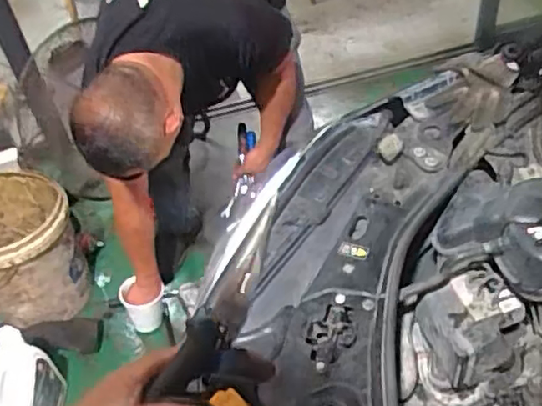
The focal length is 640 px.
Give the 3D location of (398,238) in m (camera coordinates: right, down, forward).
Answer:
(0.190, 0.053, 0.938)

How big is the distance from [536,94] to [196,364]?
0.898 m

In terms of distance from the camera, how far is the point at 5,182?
166.8 centimetres

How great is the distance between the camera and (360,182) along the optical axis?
1037 millimetres

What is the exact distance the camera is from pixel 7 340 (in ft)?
4.903

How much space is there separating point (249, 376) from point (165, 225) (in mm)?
1572

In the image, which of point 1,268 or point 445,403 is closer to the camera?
point 445,403

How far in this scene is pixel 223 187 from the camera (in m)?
2.527

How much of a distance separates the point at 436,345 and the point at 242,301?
0.641m

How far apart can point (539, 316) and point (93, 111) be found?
812 mm

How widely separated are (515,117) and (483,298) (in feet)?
1.045

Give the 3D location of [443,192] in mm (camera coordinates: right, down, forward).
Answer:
(276, -17, 1000)

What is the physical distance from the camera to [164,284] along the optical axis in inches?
69.55

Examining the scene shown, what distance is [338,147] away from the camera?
1.067 meters

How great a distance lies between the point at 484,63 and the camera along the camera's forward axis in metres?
1.071

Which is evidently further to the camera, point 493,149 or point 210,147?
point 210,147

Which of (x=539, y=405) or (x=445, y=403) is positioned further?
(x=445, y=403)

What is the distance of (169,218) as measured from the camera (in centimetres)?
190.7

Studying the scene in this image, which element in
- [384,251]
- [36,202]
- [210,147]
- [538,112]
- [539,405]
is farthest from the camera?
[210,147]

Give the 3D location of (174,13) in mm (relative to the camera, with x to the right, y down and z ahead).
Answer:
(-184, -365, 1225)

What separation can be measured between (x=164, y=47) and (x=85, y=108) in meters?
0.219

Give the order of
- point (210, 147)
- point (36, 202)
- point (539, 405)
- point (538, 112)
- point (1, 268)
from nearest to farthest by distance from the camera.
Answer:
1. point (539, 405)
2. point (538, 112)
3. point (1, 268)
4. point (36, 202)
5. point (210, 147)

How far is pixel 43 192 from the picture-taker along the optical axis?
1.714 m
